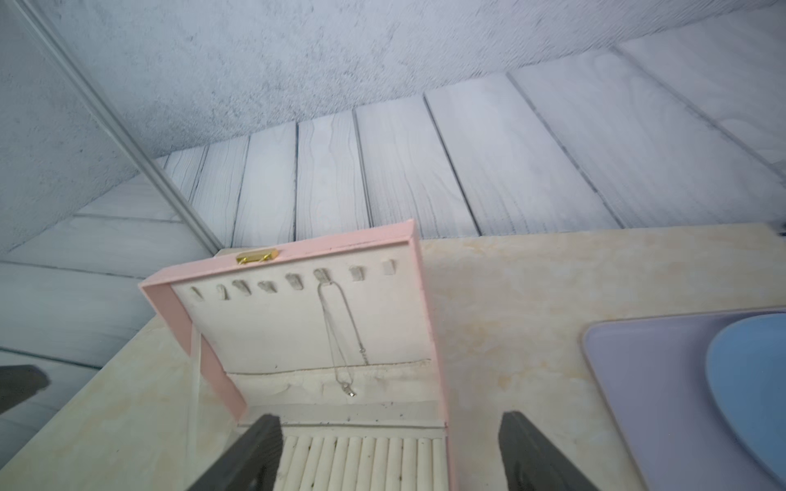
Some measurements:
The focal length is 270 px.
Operator: How far would my fingertips travel in a straight line to get to the gold clasp at (263, 254)?
Robot: 6.8 in.
